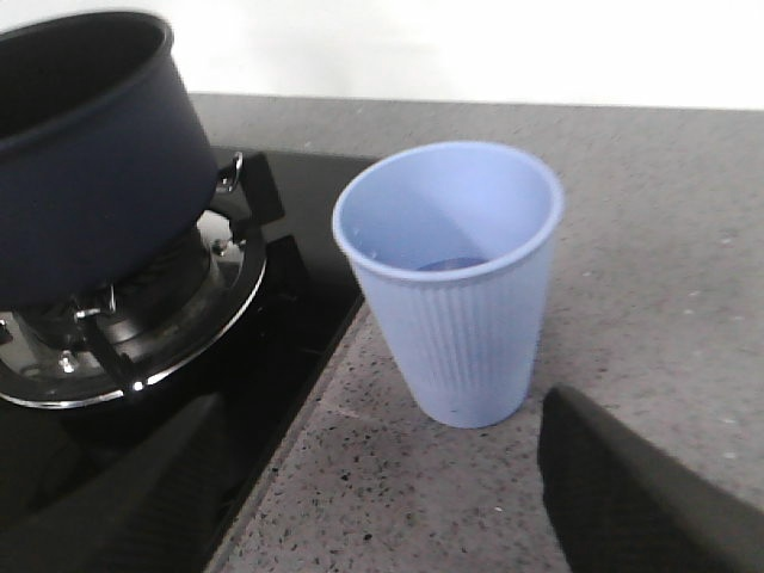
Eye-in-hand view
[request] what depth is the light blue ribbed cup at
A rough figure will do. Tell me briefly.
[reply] Roughly 26 cm.
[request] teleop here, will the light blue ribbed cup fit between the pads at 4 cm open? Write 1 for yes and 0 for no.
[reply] 0
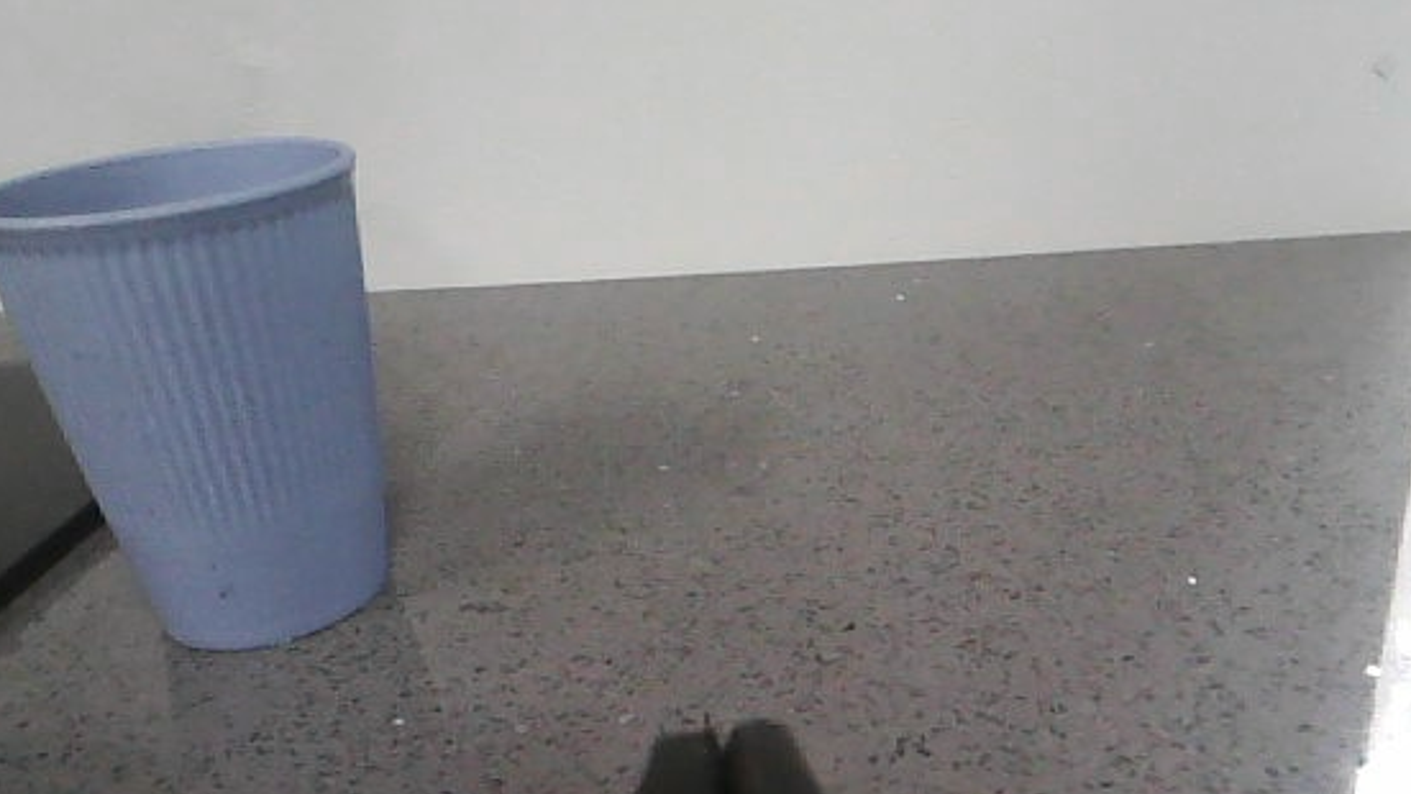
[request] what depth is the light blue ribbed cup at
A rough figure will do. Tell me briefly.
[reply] Roughly 25 cm.
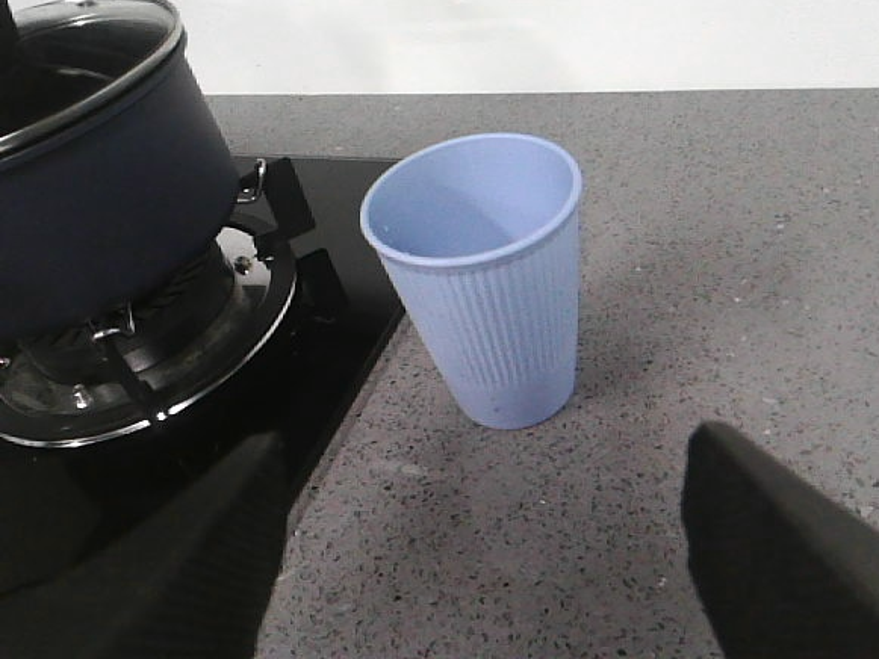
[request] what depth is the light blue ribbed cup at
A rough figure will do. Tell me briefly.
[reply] Roughly 32 cm.
